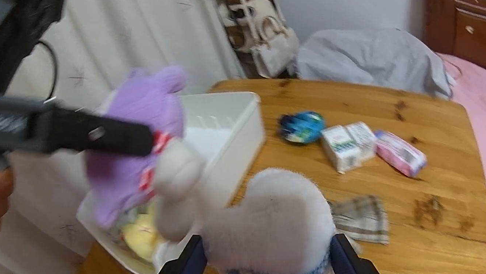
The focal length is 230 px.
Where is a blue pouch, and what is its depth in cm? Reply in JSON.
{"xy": [302, 127], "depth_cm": 35.1}
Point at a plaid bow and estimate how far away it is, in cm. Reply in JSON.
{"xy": [361, 217], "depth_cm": 26.5}
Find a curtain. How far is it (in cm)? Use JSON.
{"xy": [137, 11], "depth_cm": 36.4}
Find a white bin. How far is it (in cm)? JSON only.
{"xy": [244, 133], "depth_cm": 31.5}
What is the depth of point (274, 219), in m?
0.105
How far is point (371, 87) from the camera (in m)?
0.429
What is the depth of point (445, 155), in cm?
28.7
